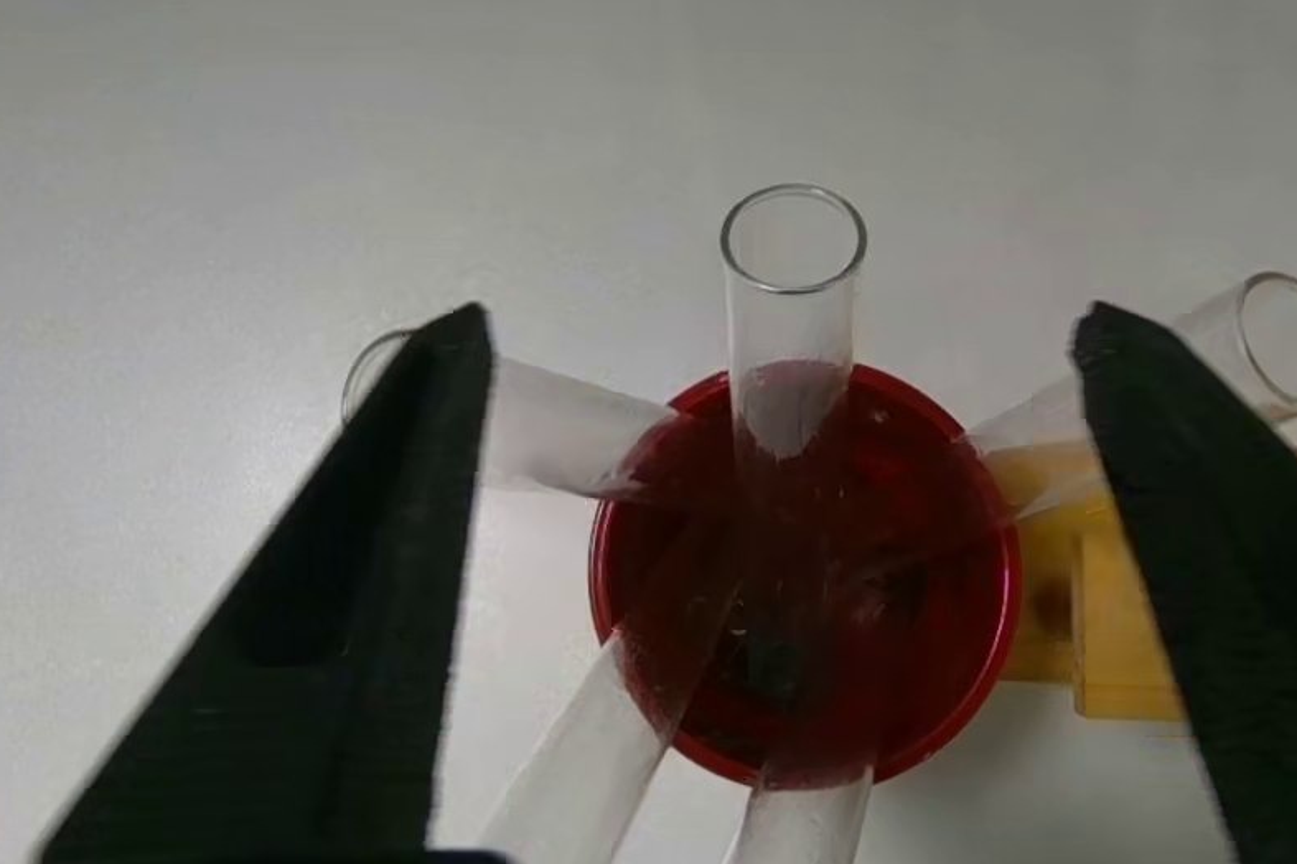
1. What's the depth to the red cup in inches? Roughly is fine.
roughly 8 inches
